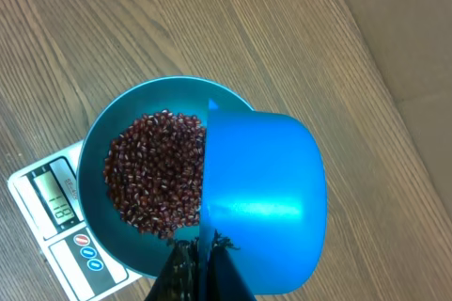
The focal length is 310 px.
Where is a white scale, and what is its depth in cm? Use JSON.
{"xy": [92, 277], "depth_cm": 30.6}
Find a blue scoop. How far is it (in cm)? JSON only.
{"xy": [263, 208], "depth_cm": 9.4}
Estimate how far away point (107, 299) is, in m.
0.324
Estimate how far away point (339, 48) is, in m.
0.419
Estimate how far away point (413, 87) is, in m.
0.410
